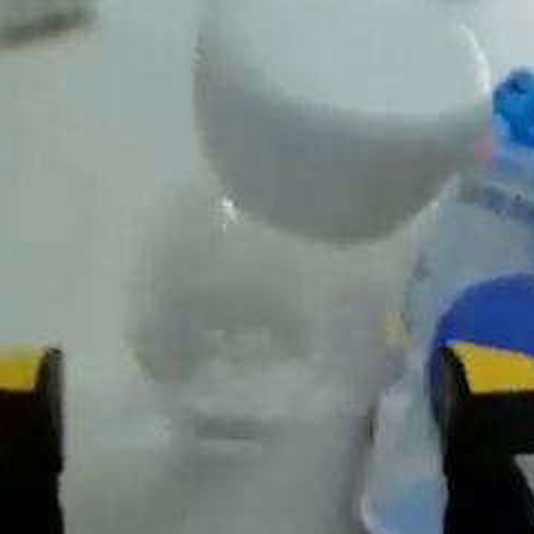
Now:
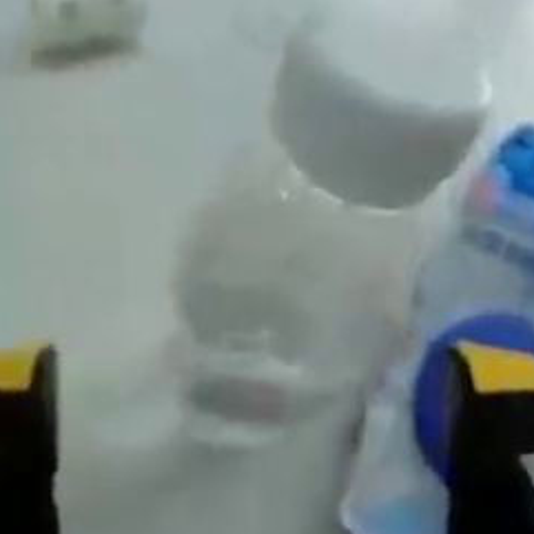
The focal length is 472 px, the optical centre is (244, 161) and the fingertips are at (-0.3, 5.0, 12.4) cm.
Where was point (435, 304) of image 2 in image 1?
[441, 274]
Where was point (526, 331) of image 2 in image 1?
out of view
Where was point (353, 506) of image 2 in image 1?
[371, 501]
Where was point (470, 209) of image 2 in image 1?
[468, 166]
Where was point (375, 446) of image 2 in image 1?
[390, 435]
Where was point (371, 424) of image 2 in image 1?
[384, 413]
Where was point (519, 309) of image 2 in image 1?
[529, 268]
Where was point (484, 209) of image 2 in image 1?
[482, 164]
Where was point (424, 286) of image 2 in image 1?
[428, 255]
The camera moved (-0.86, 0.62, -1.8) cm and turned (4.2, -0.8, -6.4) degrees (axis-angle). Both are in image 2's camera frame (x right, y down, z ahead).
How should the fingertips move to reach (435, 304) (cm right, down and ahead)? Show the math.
Match in image 1: (441, 274)
Lens distortion: too large to triangulate
Depth: about 22.2 cm
Right of the camera: about 9.9 cm
Down from the camera: about 7.4 cm
From the fingertips = (right, down, depth) - fingertips = (9.9, 7.4, 22.2) - (-0.3, 5.0, 12.4) = (10.2, 2.4, 9.8) cm
Would the fingertips close on that exact spot? no
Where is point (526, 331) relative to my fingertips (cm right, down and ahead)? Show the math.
Match in image 1: out of view, so can't triangulate
Depth: about 22.0 cm
Right of the camera: about 16.0 cm
Down from the camera: about 9.6 cm
From the fingertips = (right, down, depth) - fingertips = (16.0, 9.6, 22.0) - (-0.3, 5.0, 12.4) = (16.3, 4.6, 9.6) cm
Would the fingertips close on that exact spot? no
